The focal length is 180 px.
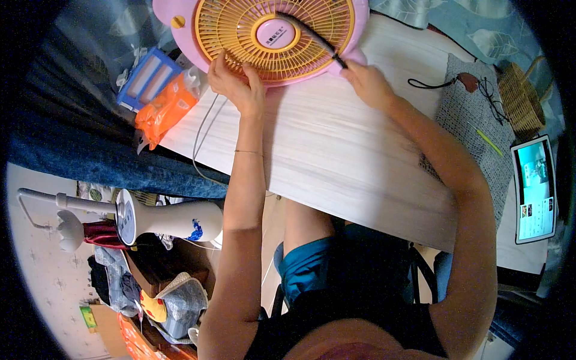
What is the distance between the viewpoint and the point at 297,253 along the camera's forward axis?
1.786 ft

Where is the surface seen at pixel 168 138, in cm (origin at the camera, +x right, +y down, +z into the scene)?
(-40.0, -12.9, 50.0)

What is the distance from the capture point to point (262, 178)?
327 mm

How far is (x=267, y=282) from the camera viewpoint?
1.117 meters

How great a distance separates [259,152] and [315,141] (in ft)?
0.344

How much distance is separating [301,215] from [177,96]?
1.715ft

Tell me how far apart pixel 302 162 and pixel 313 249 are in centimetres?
30.6

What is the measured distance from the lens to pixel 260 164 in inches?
12.77

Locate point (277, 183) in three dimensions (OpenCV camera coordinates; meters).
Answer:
(-0.024, 0.011, 0.345)

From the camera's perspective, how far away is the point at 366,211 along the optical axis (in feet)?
0.958

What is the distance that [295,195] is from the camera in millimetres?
332

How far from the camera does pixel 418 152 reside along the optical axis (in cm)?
27.2

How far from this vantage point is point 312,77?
1.146ft

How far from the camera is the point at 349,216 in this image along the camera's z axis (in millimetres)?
299

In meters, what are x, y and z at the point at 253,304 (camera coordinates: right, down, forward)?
(-0.054, 0.188, 0.223)

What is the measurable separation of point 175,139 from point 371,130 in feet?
1.836

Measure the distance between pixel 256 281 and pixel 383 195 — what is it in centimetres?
25.7

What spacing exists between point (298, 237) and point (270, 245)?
664 millimetres
